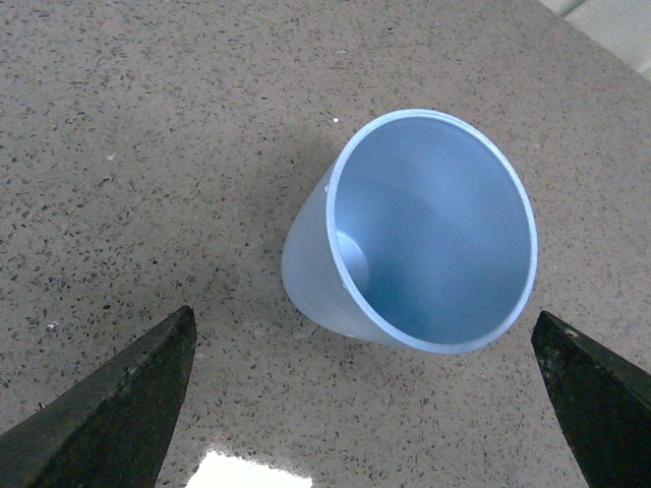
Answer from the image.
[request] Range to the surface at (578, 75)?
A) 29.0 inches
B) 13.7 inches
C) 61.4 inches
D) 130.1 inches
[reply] B
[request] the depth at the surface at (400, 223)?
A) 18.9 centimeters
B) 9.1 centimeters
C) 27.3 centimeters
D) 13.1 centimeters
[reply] A
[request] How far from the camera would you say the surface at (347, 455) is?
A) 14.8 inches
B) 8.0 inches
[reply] B
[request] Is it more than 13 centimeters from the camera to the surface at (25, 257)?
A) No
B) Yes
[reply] B
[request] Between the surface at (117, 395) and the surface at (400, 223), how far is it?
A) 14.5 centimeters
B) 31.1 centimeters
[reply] A
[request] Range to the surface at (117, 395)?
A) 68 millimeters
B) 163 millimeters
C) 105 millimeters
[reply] A
